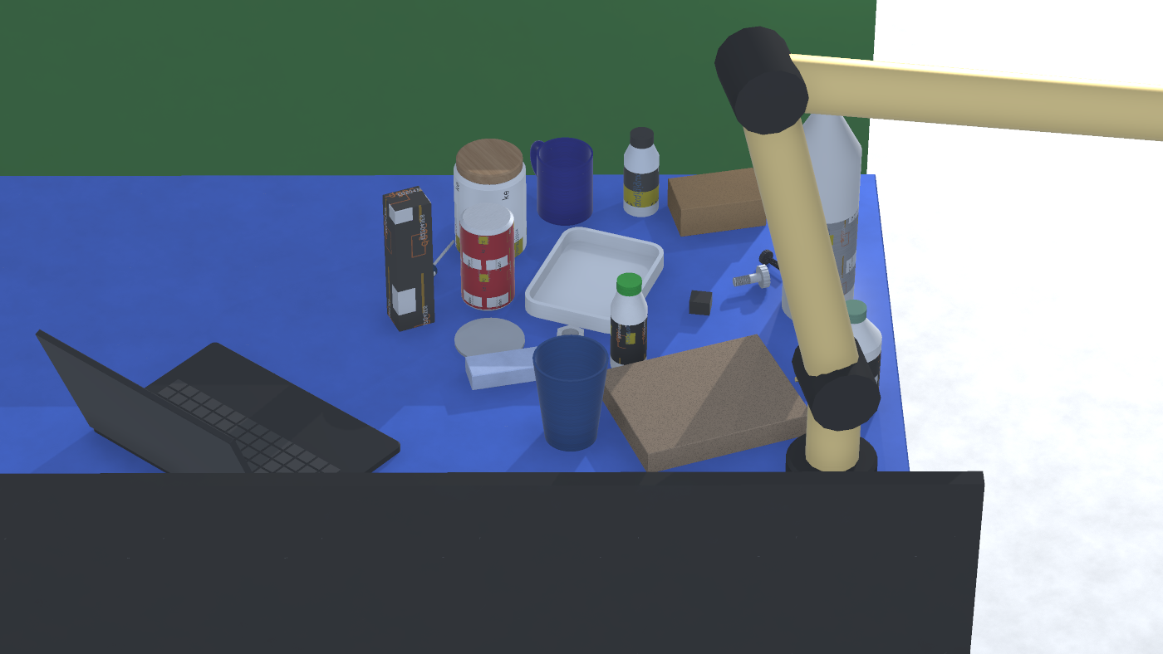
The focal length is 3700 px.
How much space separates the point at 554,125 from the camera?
16.322 feet

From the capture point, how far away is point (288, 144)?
499.2 cm

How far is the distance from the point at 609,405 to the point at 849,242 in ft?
1.170

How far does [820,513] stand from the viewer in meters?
3.624

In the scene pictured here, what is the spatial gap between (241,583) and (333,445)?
639 mm

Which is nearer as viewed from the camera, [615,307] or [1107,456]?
[615,307]

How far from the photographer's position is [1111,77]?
6378 mm

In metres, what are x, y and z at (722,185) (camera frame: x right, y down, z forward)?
(0.178, -0.179, 4.664)

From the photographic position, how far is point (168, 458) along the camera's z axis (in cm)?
423.0

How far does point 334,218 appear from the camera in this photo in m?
4.680

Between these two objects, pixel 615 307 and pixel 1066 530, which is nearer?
pixel 615 307

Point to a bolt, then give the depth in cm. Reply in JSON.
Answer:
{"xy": [754, 278], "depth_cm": 455.0}

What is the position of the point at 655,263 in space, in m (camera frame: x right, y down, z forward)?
(0.091, -0.079, 4.569)

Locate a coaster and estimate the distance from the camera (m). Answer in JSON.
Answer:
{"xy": [488, 337], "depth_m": 4.479}

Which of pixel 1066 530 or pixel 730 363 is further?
pixel 1066 530

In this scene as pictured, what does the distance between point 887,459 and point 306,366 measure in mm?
709

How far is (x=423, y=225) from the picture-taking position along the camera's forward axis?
14.478ft

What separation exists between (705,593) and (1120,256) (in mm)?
2427

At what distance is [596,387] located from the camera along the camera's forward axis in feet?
13.960
